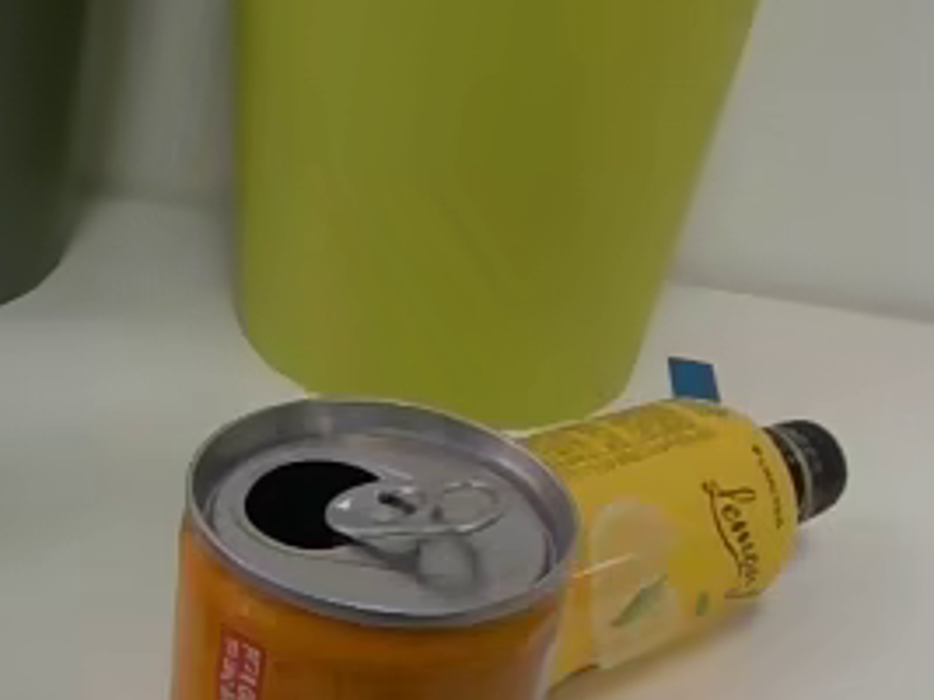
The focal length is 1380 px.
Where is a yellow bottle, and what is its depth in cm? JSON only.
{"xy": [673, 519], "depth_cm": 34.4}
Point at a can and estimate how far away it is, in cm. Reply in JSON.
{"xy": [358, 645], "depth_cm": 16.1}
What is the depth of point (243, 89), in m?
0.472
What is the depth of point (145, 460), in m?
0.429
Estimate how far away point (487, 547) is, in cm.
17.8
